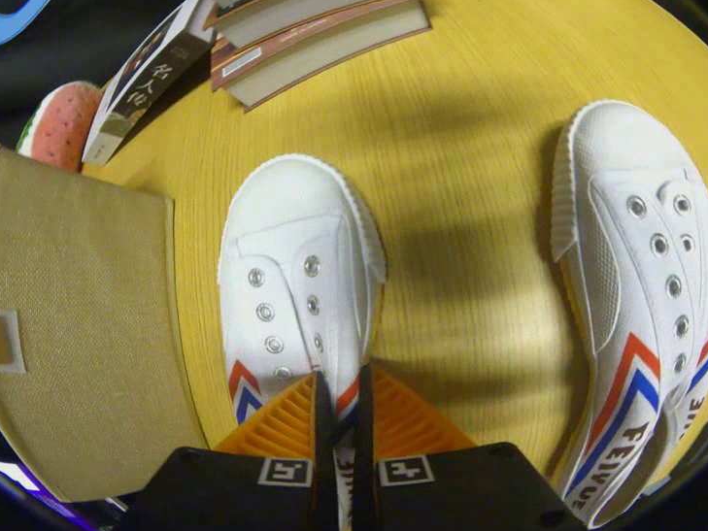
far object the point at (251, 36) vs the point at (527, 391) ... The point at (251, 36)
the point at (444, 174) camera range ... 16 centimetres
the point at (528, 451) depth ... 13 centimetres
camera-to-point at (365, 328) distance ... 14 centimetres
measured depth of the point at (561, 67) ... 14 centimetres
camera depth of the point at (183, 356) ... 23 centimetres
